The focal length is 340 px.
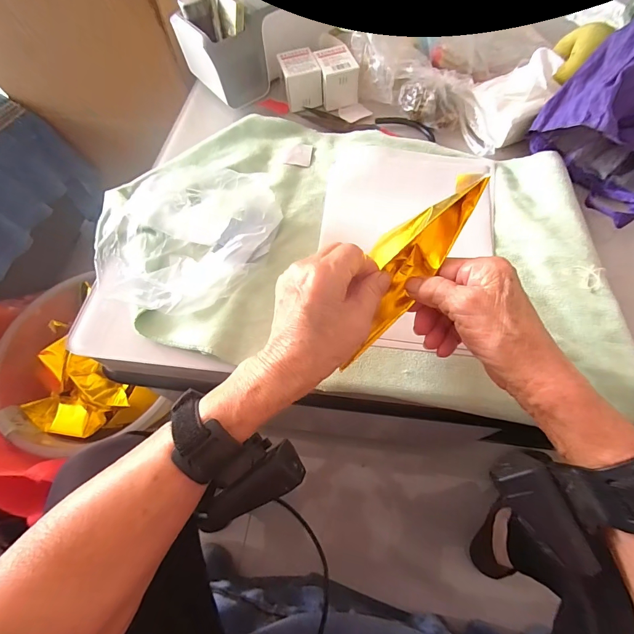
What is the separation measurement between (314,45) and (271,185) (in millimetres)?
274

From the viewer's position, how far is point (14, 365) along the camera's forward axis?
0.672m

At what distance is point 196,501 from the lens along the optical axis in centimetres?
23.7

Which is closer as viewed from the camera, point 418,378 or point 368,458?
point 418,378

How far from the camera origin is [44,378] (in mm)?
745

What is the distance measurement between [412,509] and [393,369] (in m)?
0.996

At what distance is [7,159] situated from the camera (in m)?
0.710

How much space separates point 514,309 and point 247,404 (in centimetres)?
18.3

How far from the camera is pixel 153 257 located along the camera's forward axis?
376 millimetres

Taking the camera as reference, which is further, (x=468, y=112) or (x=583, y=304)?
(x=468, y=112)

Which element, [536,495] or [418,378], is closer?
[536,495]

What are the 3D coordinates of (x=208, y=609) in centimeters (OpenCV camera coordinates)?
(-9.7, 26.3, 30.9)

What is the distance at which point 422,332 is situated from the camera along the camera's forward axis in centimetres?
28.1

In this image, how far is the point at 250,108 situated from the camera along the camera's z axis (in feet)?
1.751

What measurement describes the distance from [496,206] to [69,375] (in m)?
0.742

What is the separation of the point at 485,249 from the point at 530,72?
0.252 metres

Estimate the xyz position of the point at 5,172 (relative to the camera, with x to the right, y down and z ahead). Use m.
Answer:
(-0.642, -0.298, 0.707)

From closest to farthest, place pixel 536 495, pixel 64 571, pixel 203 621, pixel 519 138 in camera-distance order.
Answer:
pixel 64 571 < pixel 536 495 < pixel 203 621 < pixel 519 138

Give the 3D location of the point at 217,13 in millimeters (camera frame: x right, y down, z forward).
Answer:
(-143, -436, 494)

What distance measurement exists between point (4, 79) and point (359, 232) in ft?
2.894

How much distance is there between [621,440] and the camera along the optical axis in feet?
0.642

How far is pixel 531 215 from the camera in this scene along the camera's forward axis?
1.266ft

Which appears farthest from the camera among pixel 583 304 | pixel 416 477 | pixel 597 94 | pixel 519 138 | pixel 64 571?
pixel 416 477
